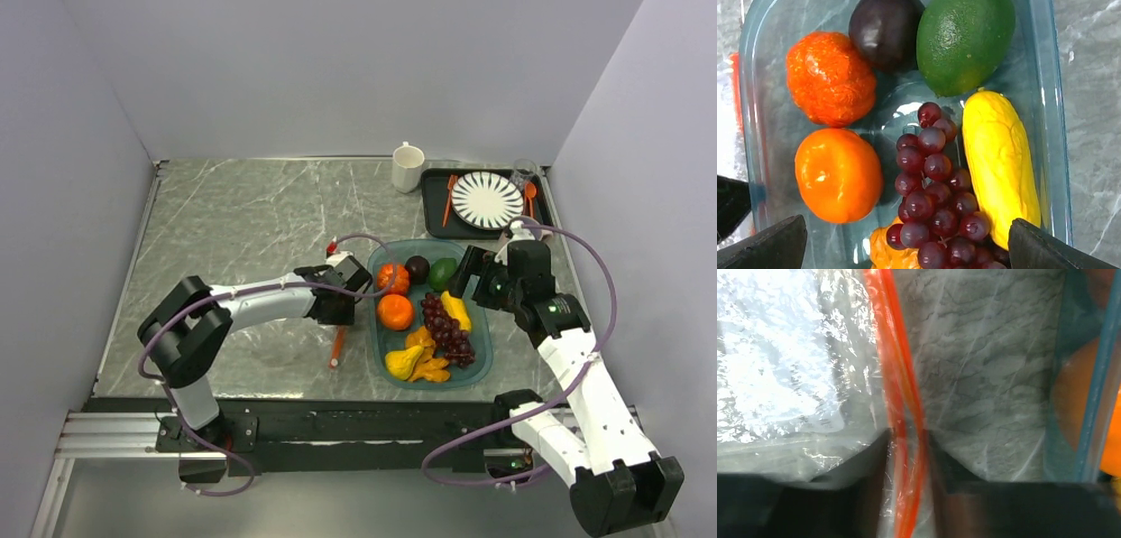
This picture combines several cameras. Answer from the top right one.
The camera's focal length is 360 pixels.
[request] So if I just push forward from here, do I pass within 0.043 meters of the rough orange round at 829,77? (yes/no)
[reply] no
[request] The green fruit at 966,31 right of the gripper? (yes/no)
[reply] yes
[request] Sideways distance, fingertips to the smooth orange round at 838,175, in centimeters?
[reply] 5.9 centimeters left
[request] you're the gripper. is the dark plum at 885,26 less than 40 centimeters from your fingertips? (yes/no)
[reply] yes
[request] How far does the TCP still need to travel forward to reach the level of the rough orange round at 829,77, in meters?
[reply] 0.159 meters
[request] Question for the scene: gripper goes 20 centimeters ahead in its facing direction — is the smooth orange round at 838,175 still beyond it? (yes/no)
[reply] no
